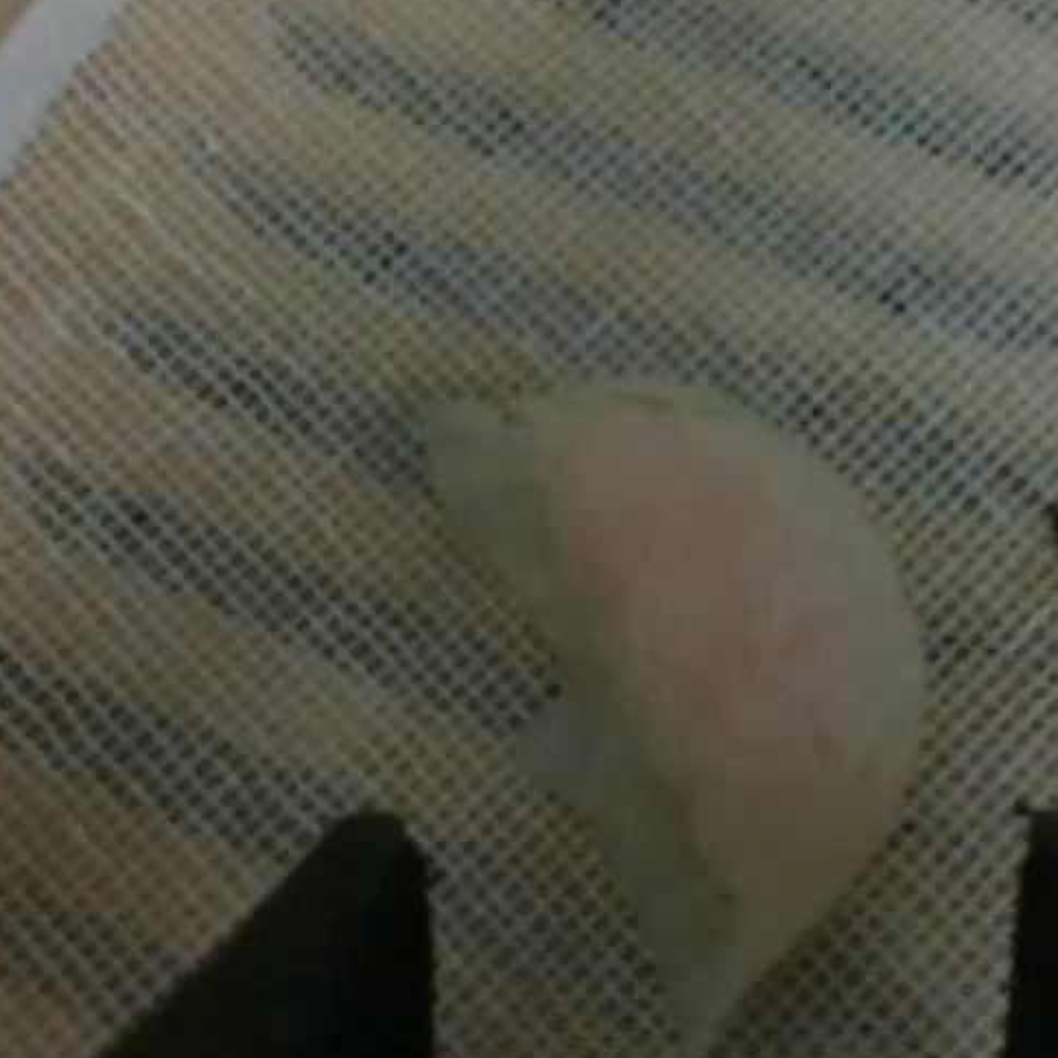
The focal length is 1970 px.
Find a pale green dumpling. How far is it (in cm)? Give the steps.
Pixel: (667, 530)
Opposite edges: (616, 384), (804, 932)
Size in pixels = sqrt((804 - 616)^2 + (932 - 384)^2) = 579 px
Physical size ≈ 4.1 cm
Depth = focal length * physical size / size in pixels = 1970 * 4.1 / 579 = 13.9 cm
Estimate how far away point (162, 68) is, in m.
0.15
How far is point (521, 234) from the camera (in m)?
0.15
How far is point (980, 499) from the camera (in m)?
0.14
